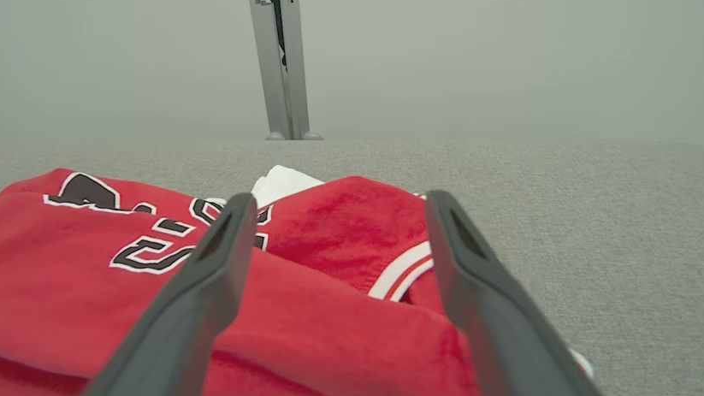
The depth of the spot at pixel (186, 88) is seven hundred thirty-three millimetres.
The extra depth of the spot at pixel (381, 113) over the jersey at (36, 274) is five hundred ten millimetres.
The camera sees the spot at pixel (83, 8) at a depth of six hundred sixty-three millimetres.
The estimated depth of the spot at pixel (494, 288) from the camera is eighty millimetres.
